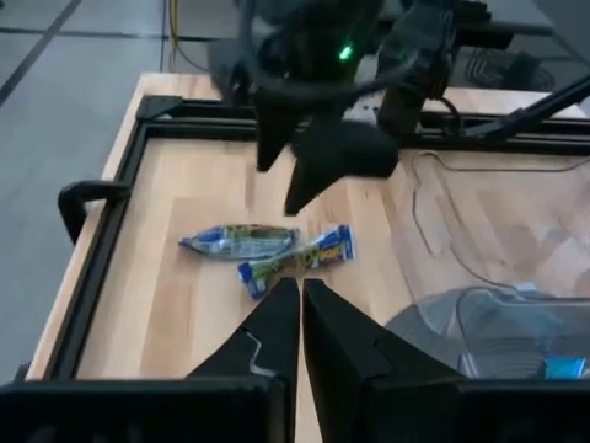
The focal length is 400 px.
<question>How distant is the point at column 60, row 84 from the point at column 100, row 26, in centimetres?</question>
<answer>Around 69.8 cm.</answer>
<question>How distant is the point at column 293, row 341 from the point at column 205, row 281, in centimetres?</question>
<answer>Around 35.0 cm.</answer>
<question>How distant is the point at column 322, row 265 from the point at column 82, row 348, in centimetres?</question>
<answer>Around 24.8 cm.</answer>
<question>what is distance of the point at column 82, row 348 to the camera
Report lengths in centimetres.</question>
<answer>Around 34.0 cm.</answer>
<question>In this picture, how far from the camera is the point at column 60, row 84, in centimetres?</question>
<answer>Around 201.4 cm.</answer>
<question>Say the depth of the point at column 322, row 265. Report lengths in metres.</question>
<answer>Around 0.436 m.</answer>
